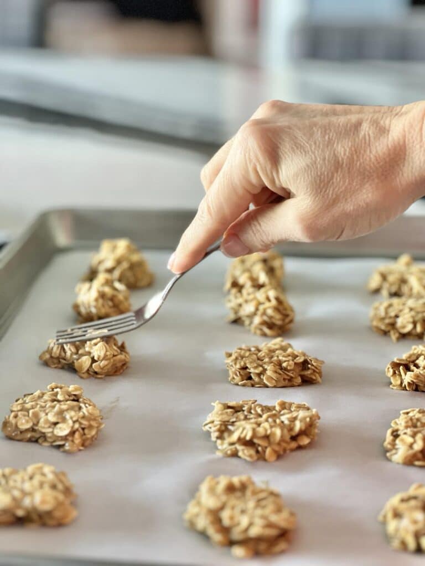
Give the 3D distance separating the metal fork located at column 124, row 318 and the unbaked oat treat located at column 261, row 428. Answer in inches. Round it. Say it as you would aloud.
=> Six inches
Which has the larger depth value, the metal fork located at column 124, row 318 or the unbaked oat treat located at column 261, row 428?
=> The metal fork
